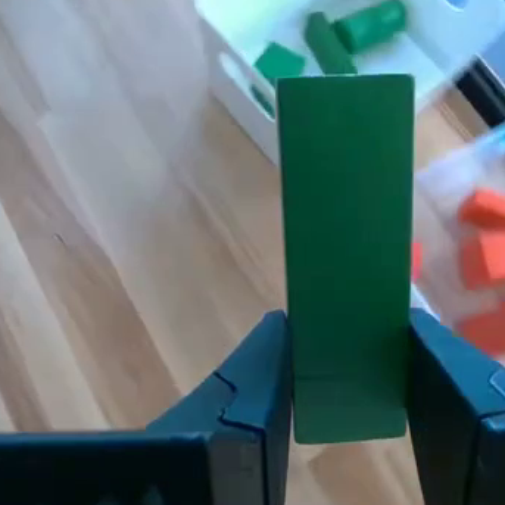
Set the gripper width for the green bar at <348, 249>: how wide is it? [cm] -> 2.4 cm
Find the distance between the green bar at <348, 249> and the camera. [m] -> 0.092 m
